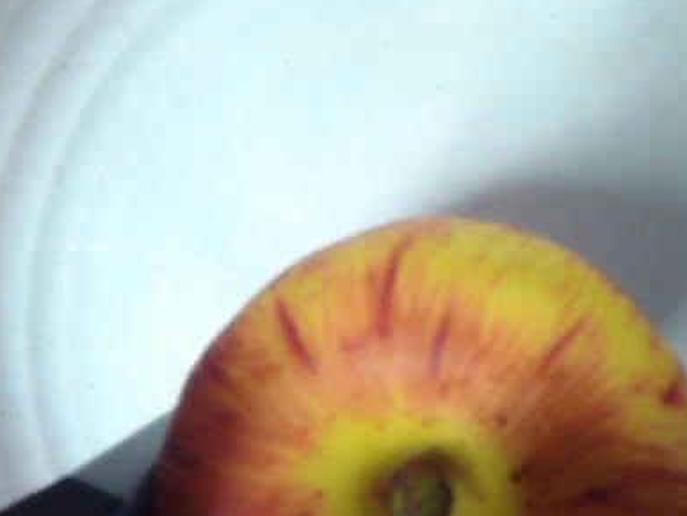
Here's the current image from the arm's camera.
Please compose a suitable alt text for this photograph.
Close-up of a streaked red and yellow apple against a white, curved surface.
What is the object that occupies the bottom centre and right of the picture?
It is an apple.
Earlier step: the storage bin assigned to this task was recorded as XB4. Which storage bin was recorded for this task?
The recorded storage bin was XB4.
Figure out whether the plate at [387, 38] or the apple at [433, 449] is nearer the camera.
apple
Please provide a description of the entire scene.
A red and yellow apple with darker streaks is seen up close against a smooth white surface with curved ridges at the left. A soft shadow falls on the white surface to the right, and a dark object is partly visible in the lower left corner.
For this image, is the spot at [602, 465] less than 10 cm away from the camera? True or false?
True.
